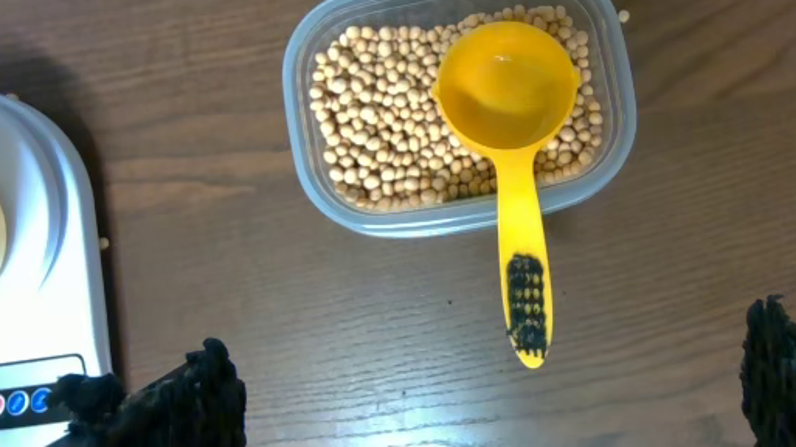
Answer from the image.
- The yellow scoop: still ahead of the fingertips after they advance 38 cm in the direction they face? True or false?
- false
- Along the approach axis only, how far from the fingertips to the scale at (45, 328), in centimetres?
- about 15.3 cm
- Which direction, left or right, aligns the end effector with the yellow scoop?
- right
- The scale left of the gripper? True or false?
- true
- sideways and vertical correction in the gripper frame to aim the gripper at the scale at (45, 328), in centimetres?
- left 24.5 cm, then down 11.7 cm
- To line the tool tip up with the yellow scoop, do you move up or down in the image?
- up
